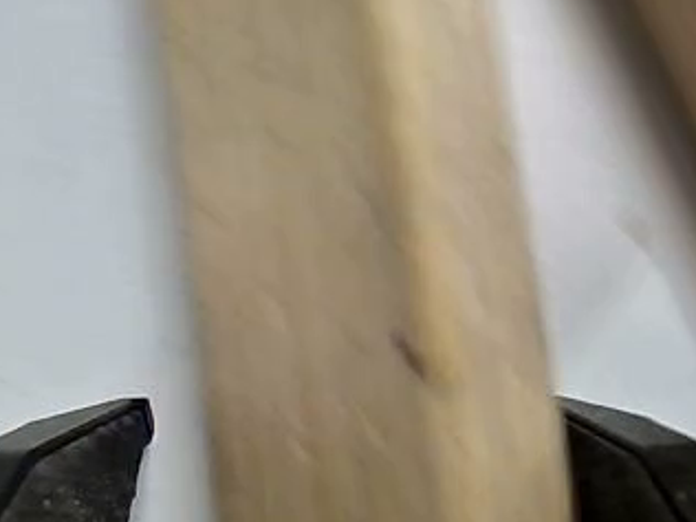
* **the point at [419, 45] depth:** 7.3 centimeters.
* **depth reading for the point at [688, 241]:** 11.3 centimeters.
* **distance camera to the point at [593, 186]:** 11.3 centimeters.
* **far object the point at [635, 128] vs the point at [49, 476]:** The point at [635, 128].
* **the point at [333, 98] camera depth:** 7.4 centimeters.
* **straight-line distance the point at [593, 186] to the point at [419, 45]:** 5.2 centimeters.
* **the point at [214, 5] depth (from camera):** 8.8 centimeters.
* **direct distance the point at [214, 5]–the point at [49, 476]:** 6.0 centimeters.
